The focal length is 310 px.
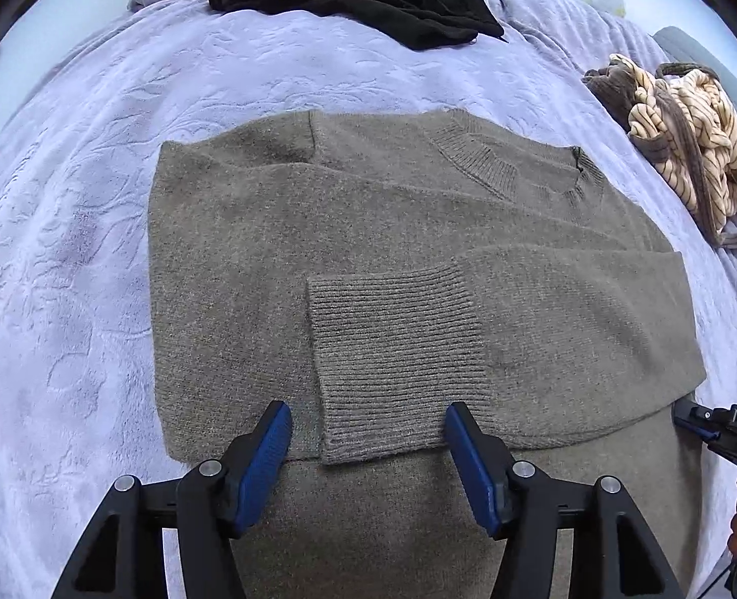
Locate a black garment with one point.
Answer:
(365, 7)

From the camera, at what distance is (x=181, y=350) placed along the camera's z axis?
10.4 cm

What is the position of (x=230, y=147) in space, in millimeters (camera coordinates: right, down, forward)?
(-76, -86, 146)

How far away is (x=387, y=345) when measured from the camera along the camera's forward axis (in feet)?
0.41

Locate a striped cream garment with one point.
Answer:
[692, 149]

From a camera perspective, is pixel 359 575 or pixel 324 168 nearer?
pixel 359 575

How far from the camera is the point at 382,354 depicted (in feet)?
0.41

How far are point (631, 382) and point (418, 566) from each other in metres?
0.17

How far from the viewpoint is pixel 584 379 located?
0.460 feet

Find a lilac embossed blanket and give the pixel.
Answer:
[62,285]

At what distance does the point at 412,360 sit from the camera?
0.412 feet

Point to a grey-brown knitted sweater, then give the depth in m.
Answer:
[365, 225], 0.146 m

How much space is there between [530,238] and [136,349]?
0.724 feet

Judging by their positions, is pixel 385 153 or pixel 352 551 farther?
pixel 385 153

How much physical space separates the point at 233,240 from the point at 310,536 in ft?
0.42

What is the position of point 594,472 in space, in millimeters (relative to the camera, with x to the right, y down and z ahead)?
(129, 95, 120)

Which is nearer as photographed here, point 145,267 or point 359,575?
point 359,575

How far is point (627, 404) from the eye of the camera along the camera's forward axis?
13.9 cm

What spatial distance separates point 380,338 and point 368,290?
22 mm

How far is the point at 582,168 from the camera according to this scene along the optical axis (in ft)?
0.67

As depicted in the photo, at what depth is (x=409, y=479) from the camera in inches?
4.21
